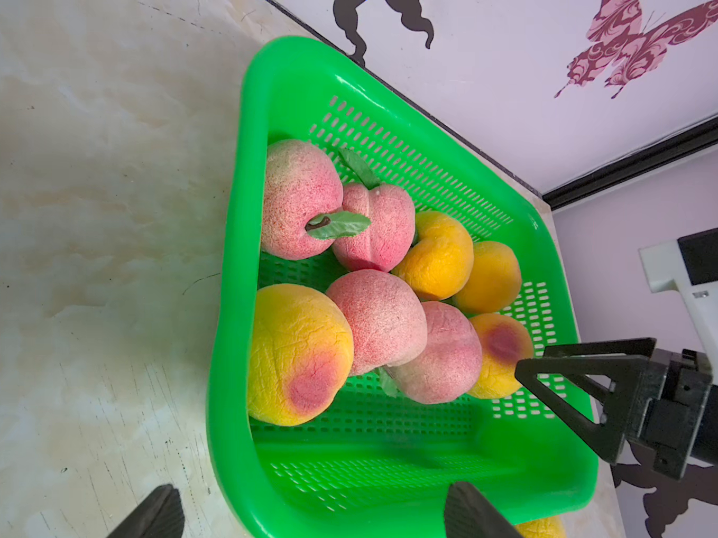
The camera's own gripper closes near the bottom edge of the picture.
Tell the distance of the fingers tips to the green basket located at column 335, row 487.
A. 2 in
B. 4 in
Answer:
B
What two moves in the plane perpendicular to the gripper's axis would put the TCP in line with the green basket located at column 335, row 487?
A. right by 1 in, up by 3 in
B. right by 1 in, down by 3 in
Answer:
B
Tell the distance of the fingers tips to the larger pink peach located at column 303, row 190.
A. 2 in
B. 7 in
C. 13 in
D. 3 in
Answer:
B
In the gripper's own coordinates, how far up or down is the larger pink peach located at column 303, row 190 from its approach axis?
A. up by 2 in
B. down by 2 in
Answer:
A
